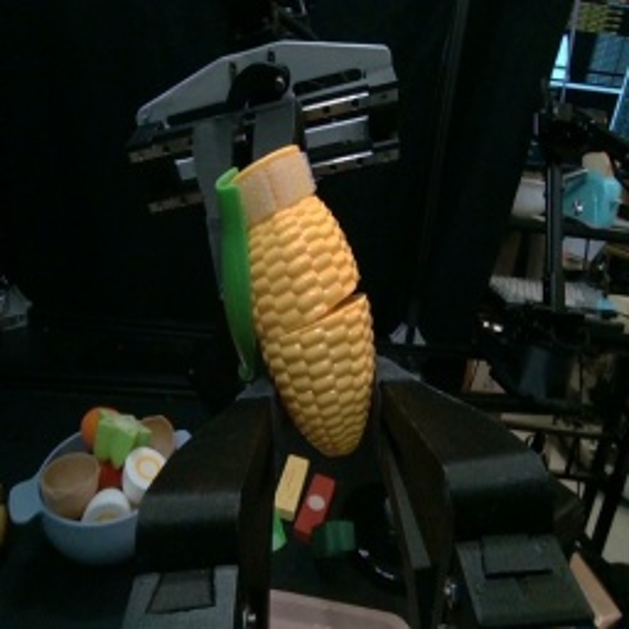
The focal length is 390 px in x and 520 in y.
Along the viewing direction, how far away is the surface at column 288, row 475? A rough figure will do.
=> 0.40 meters
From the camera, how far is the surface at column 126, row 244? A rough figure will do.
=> 0.61 meters
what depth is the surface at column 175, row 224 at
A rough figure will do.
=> 0.61 meters
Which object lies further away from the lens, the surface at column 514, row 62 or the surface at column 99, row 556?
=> the surface at column 514, row 62
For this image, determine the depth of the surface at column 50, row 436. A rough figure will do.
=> 0.41 meters
